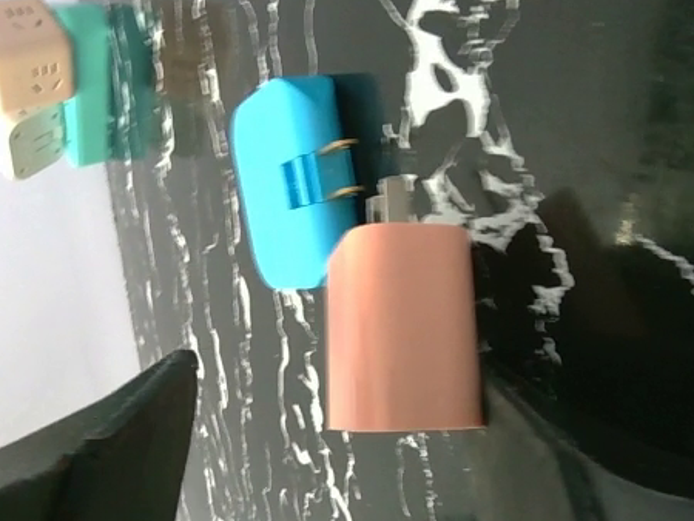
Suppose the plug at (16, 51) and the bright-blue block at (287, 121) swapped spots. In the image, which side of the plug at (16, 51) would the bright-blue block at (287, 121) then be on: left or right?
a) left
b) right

a)

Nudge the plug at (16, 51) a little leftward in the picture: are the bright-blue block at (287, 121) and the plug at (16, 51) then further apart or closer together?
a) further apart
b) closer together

a)

